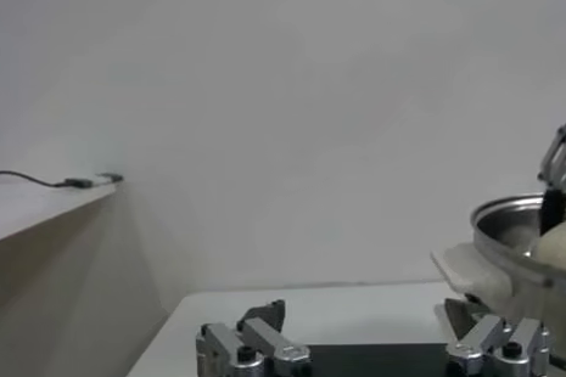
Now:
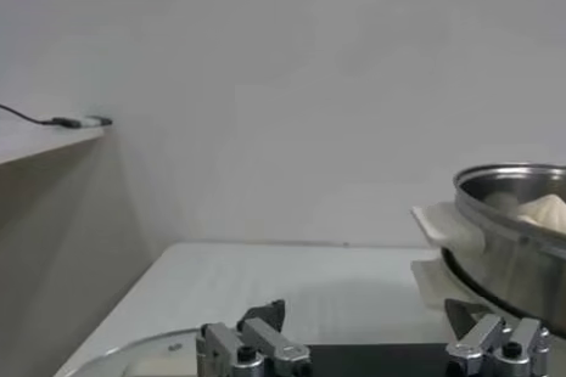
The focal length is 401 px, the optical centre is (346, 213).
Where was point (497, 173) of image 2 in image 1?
[515, 205]
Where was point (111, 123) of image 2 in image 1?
[121, 179]
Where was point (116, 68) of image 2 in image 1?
[125, 126]
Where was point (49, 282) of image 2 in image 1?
[66, 341]
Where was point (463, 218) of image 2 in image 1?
[485, 260]
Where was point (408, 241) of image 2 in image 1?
[428, 275]
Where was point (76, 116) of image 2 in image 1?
[87, 175]
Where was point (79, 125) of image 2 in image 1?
[91, 185]
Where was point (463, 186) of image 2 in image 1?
[479, 224]
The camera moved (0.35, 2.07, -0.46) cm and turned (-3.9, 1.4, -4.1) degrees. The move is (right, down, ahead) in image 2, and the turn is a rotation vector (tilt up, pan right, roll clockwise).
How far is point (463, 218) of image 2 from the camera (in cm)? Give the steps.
Same point in image 1: (485, 260)
Lens distortion: small
Corrected for the turn = (485, 260) rotated by (3.9, -1.4, 4.1) degrees = (471, 242)
Shift in y = 242 − 218 = 24 px
Pixels from centre = 242 − 213 = 29 px
Depth = (focal length × move down − pixels from centre × move ahead) ÷ shift = (401 × 2.07 − 29 × (-0.46)) ÷ 24 = (830.07 − (-13.34)) ÷ 24 = 843.41 ÷ 24 = 35.1 cm
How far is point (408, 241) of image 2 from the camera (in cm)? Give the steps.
Same point in image 1: (428, 275)
Lens distortion: small
Corrected for the turn = (428, 275) rotated by (3.9, -1.4, 4.1) degrees = (414, 252)
Shift in y = 252 − 241 = 11 px
Pixels from centre = 252 − 213 = 39 px
Depth = (focal length × move down − pixels from centre × move ahead) ÷ shift = (401 × 2.07 − 39 × (-0.46)) ÷ 11 = (830.07 − (-17.94)) ÷ 11 = 848.01 ÷ 11 = 77.1 cm
